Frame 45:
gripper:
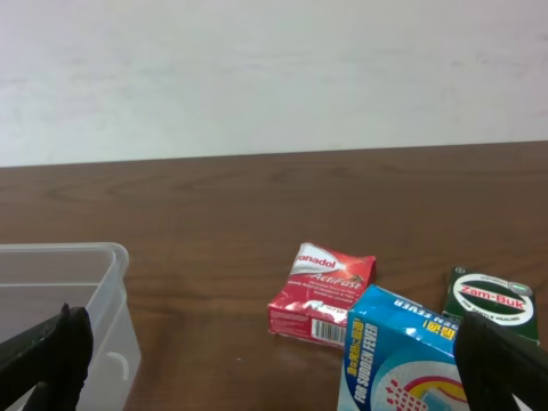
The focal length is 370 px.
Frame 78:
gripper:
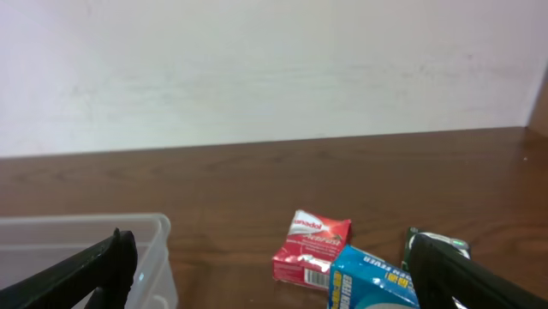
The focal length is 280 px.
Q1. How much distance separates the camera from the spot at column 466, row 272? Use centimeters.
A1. about 6.9 cm

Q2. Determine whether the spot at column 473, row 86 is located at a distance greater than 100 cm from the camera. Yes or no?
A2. no

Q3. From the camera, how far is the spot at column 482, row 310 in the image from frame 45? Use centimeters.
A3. about 27.7 cm

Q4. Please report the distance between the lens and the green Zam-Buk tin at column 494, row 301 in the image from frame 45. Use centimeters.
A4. about 28.3 cm

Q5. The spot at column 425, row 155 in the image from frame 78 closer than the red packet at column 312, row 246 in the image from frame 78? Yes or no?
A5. no

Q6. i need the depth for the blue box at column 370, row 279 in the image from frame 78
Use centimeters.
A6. about 17.7 cm

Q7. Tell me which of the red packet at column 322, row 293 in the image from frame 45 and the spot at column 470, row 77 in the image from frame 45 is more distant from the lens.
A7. the spot at column 470, row 77 in the image from frame 45

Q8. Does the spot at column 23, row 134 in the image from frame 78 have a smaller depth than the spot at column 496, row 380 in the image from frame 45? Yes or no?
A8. no

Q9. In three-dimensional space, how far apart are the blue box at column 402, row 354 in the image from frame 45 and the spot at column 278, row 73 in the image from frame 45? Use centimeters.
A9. about 46.5 cm

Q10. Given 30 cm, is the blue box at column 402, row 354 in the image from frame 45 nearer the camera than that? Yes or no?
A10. yes

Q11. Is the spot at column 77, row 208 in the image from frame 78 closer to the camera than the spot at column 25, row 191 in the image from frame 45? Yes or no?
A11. yes

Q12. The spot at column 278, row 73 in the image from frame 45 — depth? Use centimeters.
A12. about 55.2 cm

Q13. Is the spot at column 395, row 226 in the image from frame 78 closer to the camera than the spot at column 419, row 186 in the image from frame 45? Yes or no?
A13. yes

